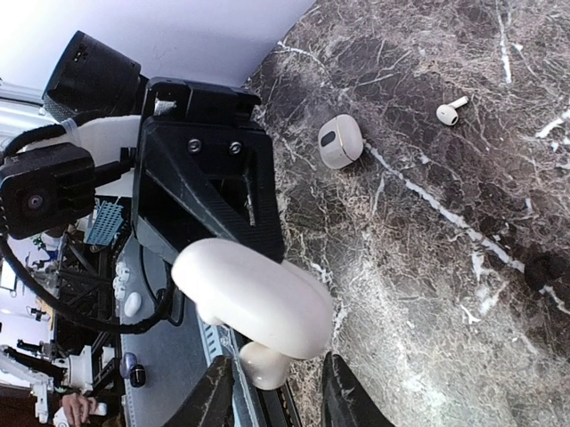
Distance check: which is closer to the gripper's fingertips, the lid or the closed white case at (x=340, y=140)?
the lid

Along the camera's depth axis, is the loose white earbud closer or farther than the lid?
farther

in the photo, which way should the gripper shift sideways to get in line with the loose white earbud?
right

